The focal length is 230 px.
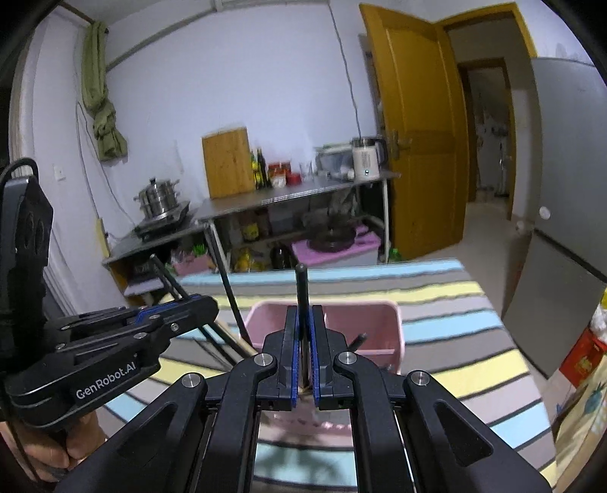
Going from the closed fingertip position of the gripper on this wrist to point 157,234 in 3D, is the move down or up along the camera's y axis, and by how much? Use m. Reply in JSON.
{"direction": "up", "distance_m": 0.146}

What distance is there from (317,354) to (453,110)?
6.470 ft

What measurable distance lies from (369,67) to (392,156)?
0.812 metres

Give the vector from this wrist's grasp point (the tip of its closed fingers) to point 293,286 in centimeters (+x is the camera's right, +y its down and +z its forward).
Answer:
(-2.0, 3.5, 38.1)

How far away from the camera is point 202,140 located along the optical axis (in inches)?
51.75

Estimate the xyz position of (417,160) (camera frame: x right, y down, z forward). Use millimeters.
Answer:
(778, -639, 1353)

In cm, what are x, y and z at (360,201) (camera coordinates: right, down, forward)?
(43.3, -39.8, 167.8)

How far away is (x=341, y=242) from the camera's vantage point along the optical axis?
1.370 m

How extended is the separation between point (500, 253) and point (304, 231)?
5.751 feet

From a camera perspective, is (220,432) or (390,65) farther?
(390,65)

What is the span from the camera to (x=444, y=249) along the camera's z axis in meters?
1.746

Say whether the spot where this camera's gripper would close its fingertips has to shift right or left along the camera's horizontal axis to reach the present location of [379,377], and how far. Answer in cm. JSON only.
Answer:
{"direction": "right", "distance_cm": 2.5}

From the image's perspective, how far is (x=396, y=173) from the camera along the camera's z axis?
1.276 metres

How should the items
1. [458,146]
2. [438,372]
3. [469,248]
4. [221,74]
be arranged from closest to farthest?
1. [438,372]
2. [221,74]
3. [458,146]
4. [469,248]

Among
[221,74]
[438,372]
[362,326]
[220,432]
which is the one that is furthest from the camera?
[221,74]

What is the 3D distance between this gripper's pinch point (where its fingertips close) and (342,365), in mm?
55

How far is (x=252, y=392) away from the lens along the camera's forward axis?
0.062m

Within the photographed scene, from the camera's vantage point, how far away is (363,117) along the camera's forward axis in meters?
1.488

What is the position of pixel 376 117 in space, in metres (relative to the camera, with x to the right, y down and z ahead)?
(0.567, -1.052, 1.505)

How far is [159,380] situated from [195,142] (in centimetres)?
148.2

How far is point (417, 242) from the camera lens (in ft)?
5.350

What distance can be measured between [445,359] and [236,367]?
0.314 meters

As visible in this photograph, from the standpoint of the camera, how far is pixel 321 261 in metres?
1.348

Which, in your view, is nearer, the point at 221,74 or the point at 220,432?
the point at 220,432

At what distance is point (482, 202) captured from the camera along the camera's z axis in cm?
254.4

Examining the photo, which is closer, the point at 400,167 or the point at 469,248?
the point at 400,167

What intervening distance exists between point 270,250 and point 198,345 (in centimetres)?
131.4
